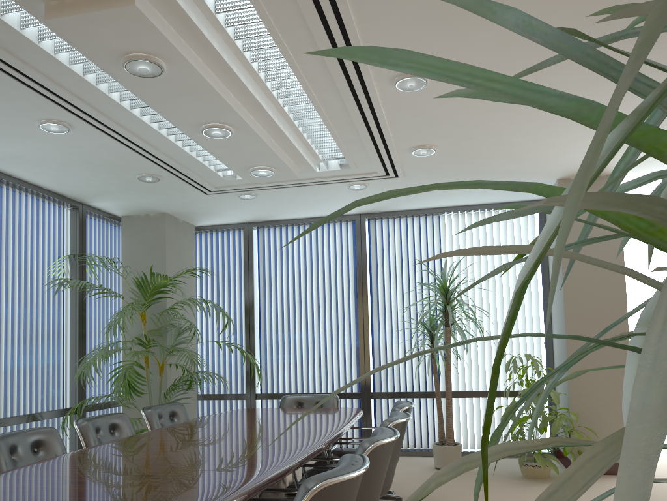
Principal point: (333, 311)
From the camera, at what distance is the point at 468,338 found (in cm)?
705

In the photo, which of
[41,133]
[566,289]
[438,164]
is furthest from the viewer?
[566,289]

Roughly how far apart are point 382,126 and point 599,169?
14.3 ft

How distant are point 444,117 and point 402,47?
111cm

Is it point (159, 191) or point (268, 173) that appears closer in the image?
point (268, 173)

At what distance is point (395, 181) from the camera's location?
5.96 meters

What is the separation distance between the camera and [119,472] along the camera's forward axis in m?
2.80

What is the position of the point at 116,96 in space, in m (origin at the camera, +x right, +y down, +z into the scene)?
(-1.47, -1.45, 3.88)

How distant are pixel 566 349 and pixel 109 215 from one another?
5.43 metres

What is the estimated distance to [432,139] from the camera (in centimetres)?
479

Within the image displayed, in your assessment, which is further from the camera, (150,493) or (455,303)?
(455,303)

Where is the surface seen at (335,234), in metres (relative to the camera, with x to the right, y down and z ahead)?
(0.03, -1.01, 7.54)

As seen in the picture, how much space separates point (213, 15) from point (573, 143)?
3375mm

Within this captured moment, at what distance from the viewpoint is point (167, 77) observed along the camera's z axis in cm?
320

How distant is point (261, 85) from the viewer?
3734 millimetres

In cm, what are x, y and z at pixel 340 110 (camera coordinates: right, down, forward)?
(5, -145, 416)

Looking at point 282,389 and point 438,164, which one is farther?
point 282,389

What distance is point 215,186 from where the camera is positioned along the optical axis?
5969 millimetres

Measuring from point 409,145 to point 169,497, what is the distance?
11.9 feet

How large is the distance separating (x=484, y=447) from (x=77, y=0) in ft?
9.82

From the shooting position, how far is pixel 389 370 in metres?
7.24

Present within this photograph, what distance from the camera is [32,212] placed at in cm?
590

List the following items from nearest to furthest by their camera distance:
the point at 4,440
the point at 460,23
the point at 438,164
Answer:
1. the point at 460,23
2. the point at 4,440
3. the point at 438,164
